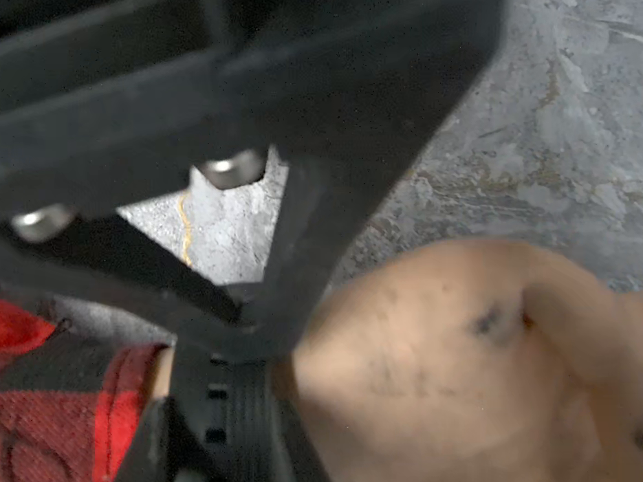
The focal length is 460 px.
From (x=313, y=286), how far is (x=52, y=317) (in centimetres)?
12.4

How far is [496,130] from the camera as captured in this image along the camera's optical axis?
183 millimetres

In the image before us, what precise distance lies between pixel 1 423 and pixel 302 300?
95mm

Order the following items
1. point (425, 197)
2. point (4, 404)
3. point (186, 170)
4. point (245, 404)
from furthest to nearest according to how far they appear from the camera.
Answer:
point (425, 197)
point (4, 404)
point (245, 404)
point (186, 170)

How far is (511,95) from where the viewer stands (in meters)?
0.184

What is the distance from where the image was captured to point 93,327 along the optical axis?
160 millimetres

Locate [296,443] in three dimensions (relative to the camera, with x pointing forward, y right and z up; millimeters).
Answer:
(85, -5, -31)

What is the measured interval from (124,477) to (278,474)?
0.99 inches

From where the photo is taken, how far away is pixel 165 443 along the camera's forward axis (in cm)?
8.3

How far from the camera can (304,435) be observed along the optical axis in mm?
88

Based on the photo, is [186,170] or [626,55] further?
[626,55]

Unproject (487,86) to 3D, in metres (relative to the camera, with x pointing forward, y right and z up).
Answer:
(0.183, 0.060, 0.055)

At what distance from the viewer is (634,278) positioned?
19.3 centimetres

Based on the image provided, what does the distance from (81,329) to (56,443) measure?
53mm

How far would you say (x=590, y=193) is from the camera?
0.190 meters

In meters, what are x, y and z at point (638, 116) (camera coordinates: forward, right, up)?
(0.192, 0.113, 0.045)

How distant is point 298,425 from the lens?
90mm

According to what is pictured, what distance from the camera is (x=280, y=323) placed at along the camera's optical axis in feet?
0.296

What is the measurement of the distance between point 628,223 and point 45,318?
0.211 m

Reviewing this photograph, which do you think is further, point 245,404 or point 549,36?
point 549,36

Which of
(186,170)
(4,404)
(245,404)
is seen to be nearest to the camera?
(186,170)

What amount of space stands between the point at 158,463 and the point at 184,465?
12 millimetres
